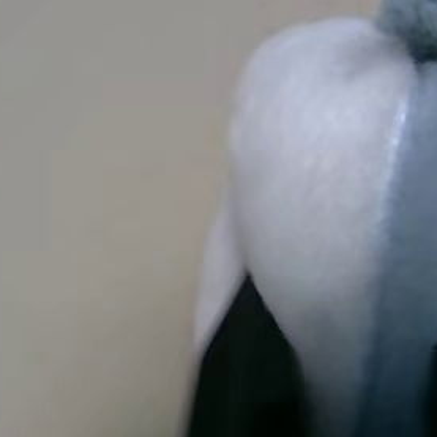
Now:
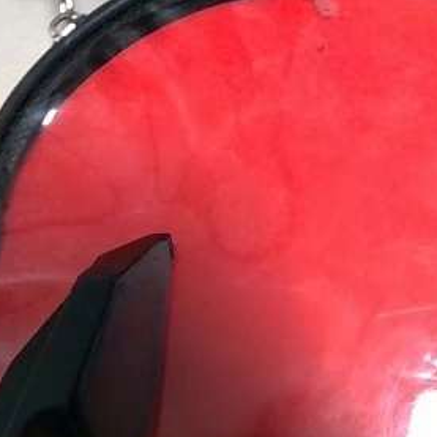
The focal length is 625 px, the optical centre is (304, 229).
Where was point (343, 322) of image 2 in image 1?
out of view
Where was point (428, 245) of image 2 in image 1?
out of view
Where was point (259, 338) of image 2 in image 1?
out of view
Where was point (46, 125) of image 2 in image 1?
out of view
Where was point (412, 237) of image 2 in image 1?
out of view
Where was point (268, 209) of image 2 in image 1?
out of view
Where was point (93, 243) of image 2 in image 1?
out of view
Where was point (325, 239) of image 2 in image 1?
out of view
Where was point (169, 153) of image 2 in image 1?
out of view
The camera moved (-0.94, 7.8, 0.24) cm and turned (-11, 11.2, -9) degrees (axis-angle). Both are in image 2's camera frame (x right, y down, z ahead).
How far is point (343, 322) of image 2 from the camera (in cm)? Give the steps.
In image 1: out of view, so can't triangulate
Depth by eye: about 12.3 cm
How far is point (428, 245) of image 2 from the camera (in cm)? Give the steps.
In image 1: out of view, so can't triangulate
Depth by eye: about 13.1 cm
